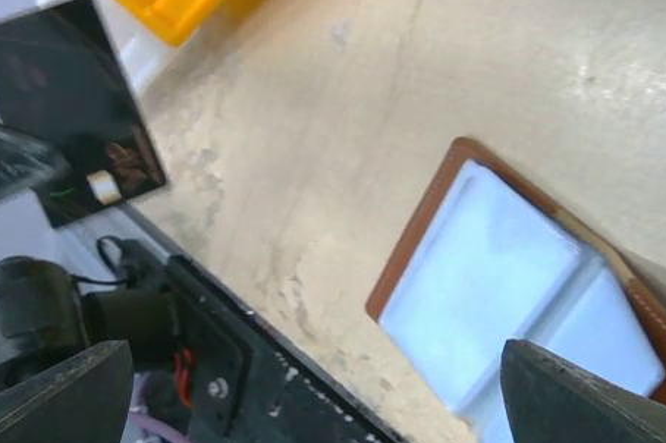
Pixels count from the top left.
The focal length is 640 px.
- If one arm comes in from the left edge of the photo and another from the right, which arm is farther from the thin black credit card at <41, 53>, left or right?
- right
- Which side, left or right, should the arm veer to deliberately nudge the thin black credit card at <41, 53>?
- left
